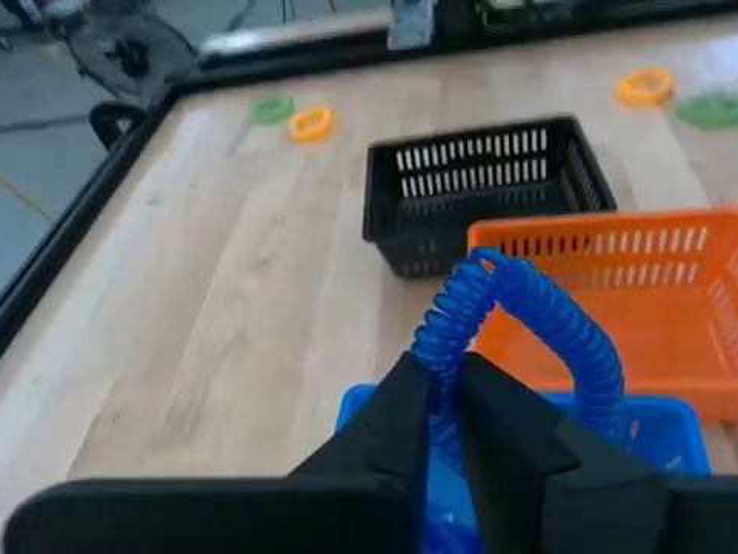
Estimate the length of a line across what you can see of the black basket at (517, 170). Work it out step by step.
Actual size ≈ 15.5 cm
Edges: (365, 216), (603, 180)
Size in the image = √((603 − 365)² + (216 − 180)²) = 241 px
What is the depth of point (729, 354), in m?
0.272
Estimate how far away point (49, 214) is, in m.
2.114
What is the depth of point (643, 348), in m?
0.289
